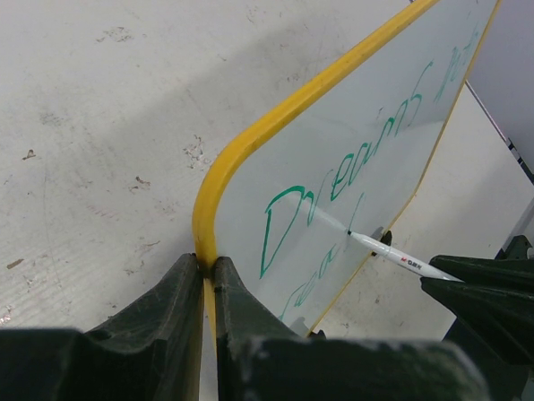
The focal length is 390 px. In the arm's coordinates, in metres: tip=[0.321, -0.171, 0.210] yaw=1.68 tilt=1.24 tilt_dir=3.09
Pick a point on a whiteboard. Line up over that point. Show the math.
Whiteboard: at (228, 169)
Going straight down, the gripper lands at: (113, 307)
Offset right in the image ≈ -0.008 m (as if seen from straight overhead; perspective puts the point's pixel right of the landing spot)
Offset up in the image ≈ 0.022 m
Image right, in the arm's axes = (cos(yaw), sin(yaw)) = (cos(1.68), sin(1.68)) = (-0.109, 0.994)
Image up, in the arm's axes = (-sin(yaw), cos(yaw)) = (-0.994, -0.109)
Move = offset right · image right + offset up · image up = -0.008 · (-0.109, 0.994) + 0.022 · (-0.994, -0.109) = (-0.021, -0.010) m
New position = tip + move = (0.321, -0.171) + (-0.021, -0.010) = (0.300, -0.181) m
Length of the move = √((-0.021)² + (-0.010)²) = 0.023 m
Already lined up (within 0.02 m)? 0.023 ≥ 0.02, so no
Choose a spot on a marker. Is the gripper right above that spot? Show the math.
Marker: at (399, 257)
Going straight down, the gripper lands at: (113, 307)
Offset right in the image ≈ 0.176 m
Offset up in the image ≈ 0.032 m
Image right, in the arm's axes = (cos(yaw), sin(yaw)) = (cos(1.68), sin(1.68)) = (-0.109, 0.994)
Image up, in the arm's axes = (-sin(yaw), cos(yaw)) = (-0.994, -0.109)
Move = offset right · image right + offset up · image up = 0.176 · (-0.109, 0.994) + 0.032 · (-0.994, -0.109) = (-0.051, 0.171) m
New position = tip + move = (0.321, -0.171) + (-0.051, 0.171) = (0.270, 0.000) m
Length of the move = √((-0.051)² + 0.171²) = 0.178 m
Lined up (within 0.02 m)? 0.178 ≥ 0.02, so no
